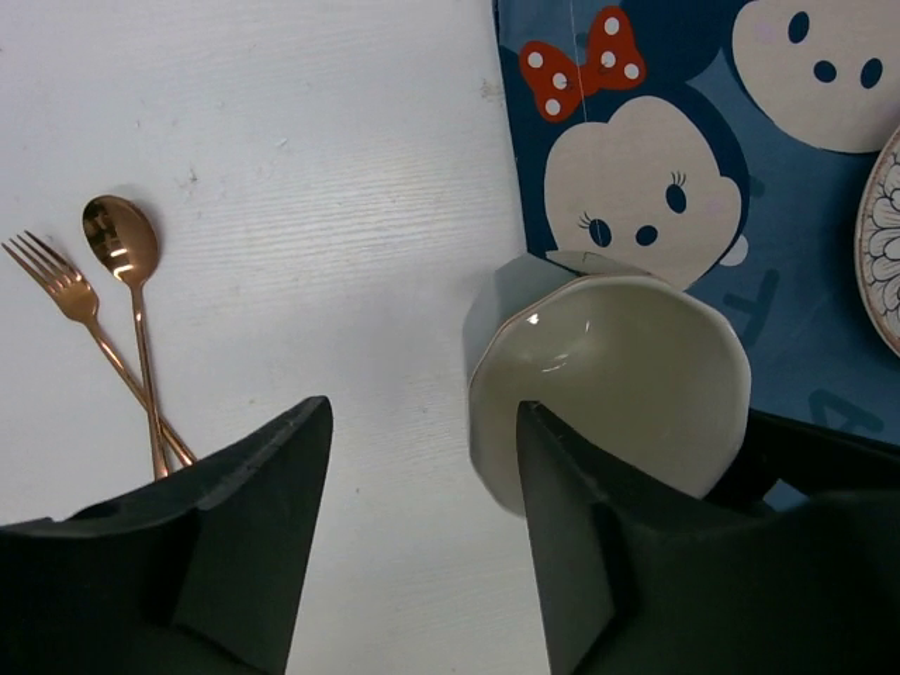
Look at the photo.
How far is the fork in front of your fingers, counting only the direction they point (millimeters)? 162 mm ahead.
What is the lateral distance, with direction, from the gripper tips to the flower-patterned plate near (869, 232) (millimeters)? Looks like 285 mm right.
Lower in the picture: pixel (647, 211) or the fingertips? The fingertips are lower in the picture.
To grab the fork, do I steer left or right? Should be left.
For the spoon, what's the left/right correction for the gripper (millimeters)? I'd say 184 mm left.
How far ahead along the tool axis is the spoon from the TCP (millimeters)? 168 mm more.
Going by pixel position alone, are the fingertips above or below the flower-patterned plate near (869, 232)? The fingertips appear below the flower-patterned plate near (869, 232) in the picture.
